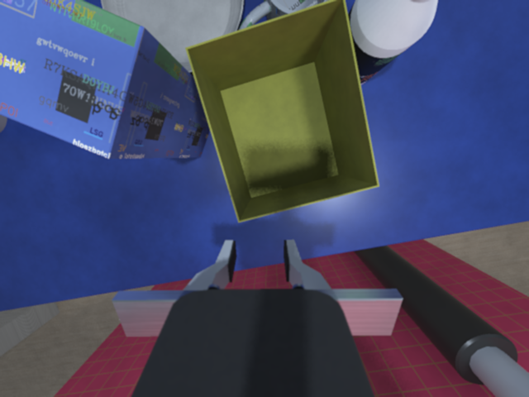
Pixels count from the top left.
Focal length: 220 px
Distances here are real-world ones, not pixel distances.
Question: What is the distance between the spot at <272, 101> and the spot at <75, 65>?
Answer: ~211 mm

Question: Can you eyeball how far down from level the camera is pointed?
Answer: ~79°

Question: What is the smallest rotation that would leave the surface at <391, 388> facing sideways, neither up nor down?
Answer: ~0°

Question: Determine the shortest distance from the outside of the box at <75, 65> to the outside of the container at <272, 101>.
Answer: ~4 mm

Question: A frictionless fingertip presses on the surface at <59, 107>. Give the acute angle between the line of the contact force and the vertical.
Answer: ~0°

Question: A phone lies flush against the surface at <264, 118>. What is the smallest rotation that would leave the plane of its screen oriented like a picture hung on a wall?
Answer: ~90°

